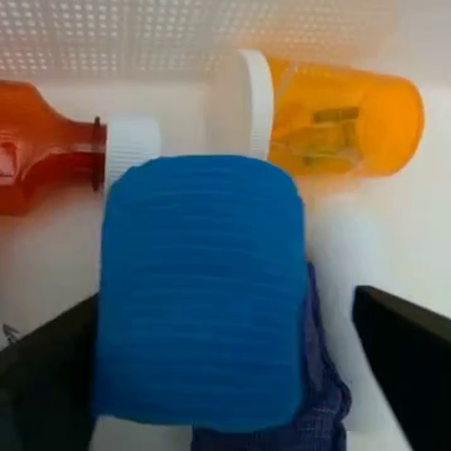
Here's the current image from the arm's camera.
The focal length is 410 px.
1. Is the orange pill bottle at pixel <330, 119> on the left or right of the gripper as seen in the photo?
right
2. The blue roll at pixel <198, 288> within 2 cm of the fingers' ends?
No.
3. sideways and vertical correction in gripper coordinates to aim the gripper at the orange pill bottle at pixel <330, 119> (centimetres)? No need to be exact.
right: 4; up: 4
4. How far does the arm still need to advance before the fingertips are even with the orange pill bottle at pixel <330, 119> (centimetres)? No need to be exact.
5
